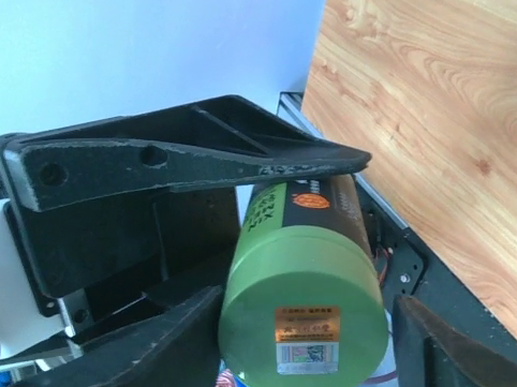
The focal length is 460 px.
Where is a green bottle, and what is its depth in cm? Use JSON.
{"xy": [304, 325], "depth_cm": 13.2}
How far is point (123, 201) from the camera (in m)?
0.186
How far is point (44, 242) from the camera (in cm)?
16.5
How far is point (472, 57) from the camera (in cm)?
43.2
